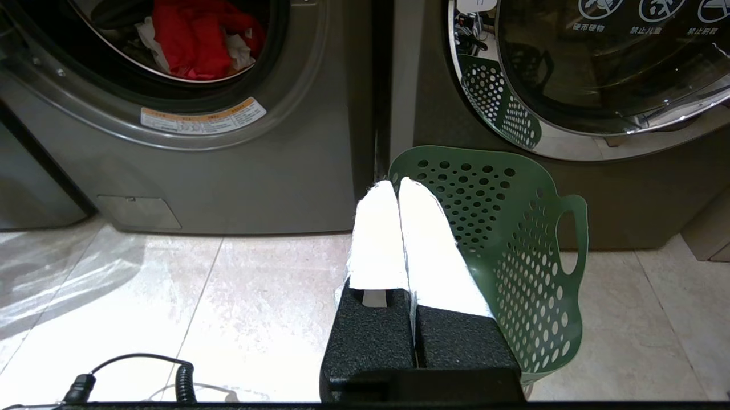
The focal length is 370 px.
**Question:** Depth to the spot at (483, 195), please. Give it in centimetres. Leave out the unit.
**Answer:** 72.5

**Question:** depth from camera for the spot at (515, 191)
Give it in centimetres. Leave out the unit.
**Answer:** 69.0

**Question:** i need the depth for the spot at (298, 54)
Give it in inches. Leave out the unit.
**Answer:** 24.0

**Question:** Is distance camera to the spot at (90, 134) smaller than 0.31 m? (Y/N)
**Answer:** N

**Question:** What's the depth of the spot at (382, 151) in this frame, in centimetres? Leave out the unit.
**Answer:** 75.7

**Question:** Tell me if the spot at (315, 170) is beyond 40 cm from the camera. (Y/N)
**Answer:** Y

